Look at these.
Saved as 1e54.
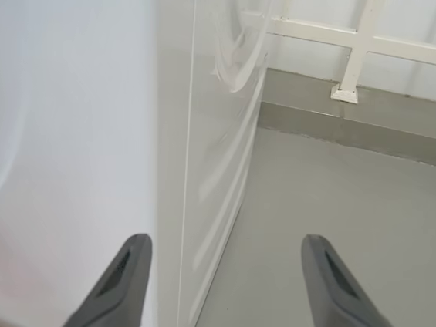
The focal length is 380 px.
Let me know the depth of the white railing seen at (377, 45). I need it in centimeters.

Roughly 91.3 cm

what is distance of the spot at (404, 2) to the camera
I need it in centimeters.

Roughly 90.6 cm

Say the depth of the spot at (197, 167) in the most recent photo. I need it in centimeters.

Roughly 27.7 cm

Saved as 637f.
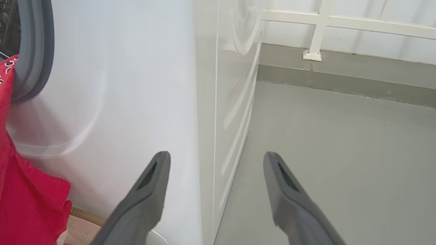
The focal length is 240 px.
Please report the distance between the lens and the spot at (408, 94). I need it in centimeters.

Roughly 87.3 cm

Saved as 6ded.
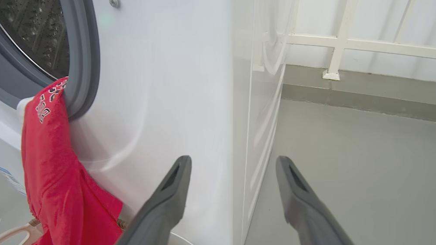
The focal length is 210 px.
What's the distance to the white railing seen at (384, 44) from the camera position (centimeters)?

Roughly 76.7 cm

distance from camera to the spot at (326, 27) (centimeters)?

Roughly 84.1 cm

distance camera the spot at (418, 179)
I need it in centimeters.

Roughly 54.6 cm

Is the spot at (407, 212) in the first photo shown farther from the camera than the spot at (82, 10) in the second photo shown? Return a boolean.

True

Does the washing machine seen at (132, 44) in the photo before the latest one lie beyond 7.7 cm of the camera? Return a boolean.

True

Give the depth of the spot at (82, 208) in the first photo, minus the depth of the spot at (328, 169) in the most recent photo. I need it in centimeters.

-36.7 cm

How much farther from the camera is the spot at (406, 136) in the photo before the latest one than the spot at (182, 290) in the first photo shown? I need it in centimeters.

38.0 cm

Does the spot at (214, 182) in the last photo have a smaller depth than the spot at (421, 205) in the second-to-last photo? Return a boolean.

True

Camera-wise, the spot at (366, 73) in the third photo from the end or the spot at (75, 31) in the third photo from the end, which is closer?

The spot at (75, 31) in the third photo from the end

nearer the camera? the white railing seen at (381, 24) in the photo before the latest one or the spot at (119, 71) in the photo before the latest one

The spot at (119, 71) in the photo before the latest one

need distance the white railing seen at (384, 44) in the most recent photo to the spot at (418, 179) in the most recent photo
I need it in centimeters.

Roughly 50.6 cm

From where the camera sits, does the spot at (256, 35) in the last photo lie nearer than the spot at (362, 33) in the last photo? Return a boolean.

True

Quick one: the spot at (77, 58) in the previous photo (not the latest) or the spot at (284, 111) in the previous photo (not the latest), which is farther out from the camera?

The spot at (284, 111) in the previous photo (not the latest)

